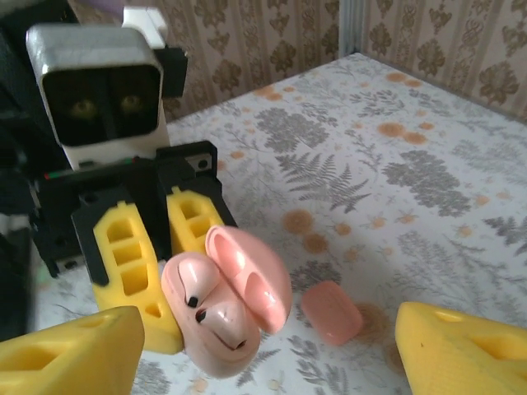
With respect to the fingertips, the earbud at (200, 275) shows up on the left side of the frame.
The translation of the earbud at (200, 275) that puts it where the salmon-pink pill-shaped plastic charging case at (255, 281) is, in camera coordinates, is 0.8 inches to the right, 0.1 inches down and 0.0 inches forward.
